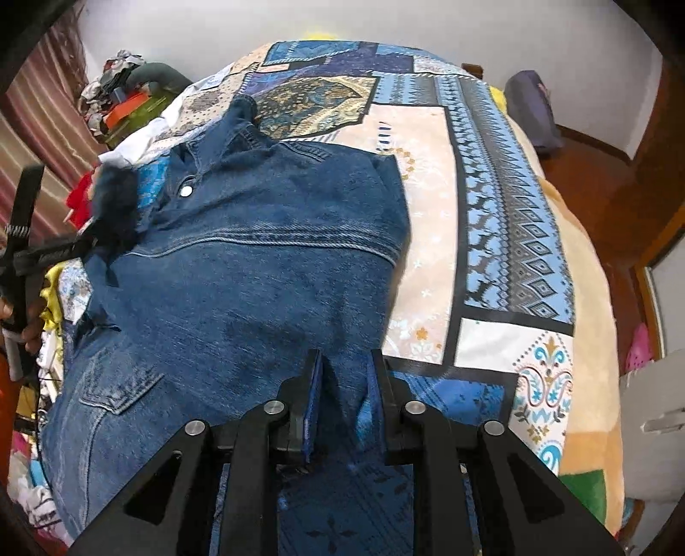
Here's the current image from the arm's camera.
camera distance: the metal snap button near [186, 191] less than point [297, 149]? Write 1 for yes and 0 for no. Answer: 0
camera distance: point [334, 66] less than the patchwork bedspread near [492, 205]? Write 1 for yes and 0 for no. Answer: 0
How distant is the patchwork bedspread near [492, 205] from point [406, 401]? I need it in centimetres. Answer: Close to 14.0 cm.
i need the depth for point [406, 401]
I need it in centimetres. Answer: 8.2 cm.
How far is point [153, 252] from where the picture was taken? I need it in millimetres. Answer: Approximately 223 mm.
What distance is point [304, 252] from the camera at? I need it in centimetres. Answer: About 15.3 cm.
